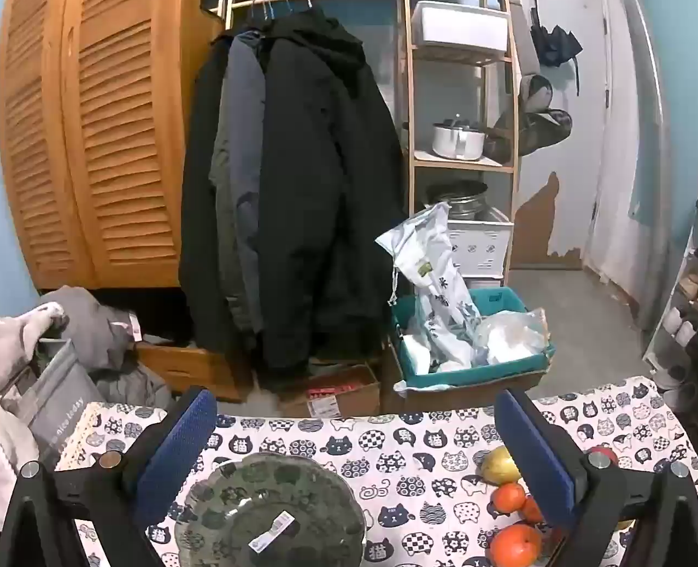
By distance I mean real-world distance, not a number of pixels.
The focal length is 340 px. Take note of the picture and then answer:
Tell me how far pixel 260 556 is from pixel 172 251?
67.0cm

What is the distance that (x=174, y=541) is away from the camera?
0.315 m

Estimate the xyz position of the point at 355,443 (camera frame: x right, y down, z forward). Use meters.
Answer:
(0.009, 0.239, 0.463)

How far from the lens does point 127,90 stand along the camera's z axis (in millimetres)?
535

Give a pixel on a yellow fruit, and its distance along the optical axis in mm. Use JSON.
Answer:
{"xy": [499, 467], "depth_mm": 367}

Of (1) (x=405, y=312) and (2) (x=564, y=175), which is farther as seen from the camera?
(2) (x=564, y=175)

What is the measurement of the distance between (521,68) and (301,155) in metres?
0.681

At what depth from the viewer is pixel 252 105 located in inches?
21.95

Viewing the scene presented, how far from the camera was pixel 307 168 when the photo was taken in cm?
58.5

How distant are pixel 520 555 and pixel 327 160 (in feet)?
2.267

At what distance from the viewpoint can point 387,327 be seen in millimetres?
784

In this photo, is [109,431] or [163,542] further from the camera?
[109,431]

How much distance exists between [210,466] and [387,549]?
0.287 metres

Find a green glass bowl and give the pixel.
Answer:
[269,534]

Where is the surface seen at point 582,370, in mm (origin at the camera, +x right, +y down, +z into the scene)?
(898, 332, 1029)

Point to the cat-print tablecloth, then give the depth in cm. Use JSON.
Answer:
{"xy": [411, 446], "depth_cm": 44.7}

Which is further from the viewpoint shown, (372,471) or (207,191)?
(207,191)

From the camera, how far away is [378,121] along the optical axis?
2.649 feet

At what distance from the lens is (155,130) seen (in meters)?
0.585

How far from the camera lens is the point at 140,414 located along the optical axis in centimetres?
48.3
